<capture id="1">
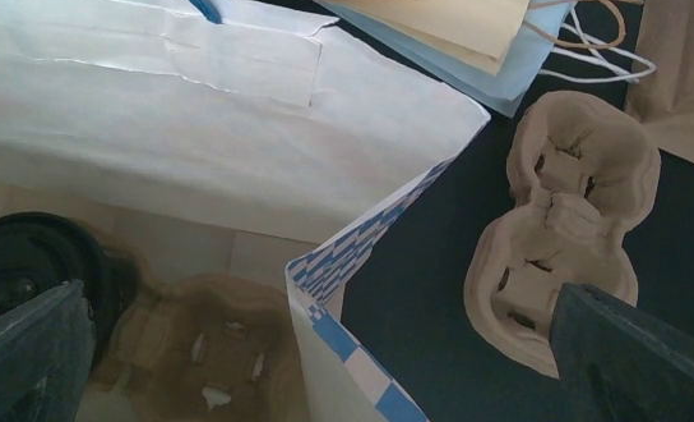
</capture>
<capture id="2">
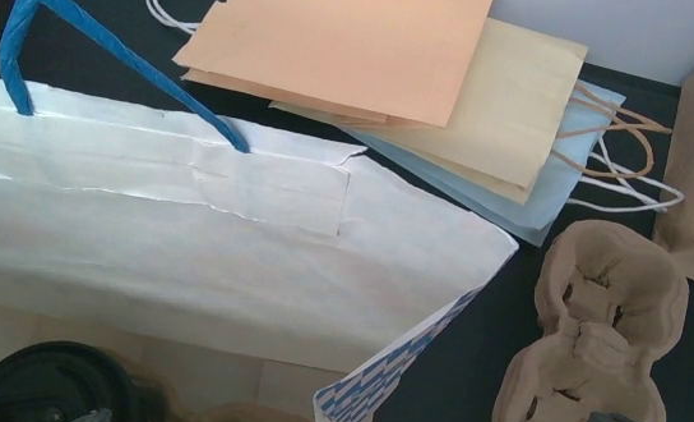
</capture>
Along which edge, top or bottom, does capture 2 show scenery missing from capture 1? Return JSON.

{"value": "top"}

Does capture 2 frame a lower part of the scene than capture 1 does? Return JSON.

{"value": "no"}

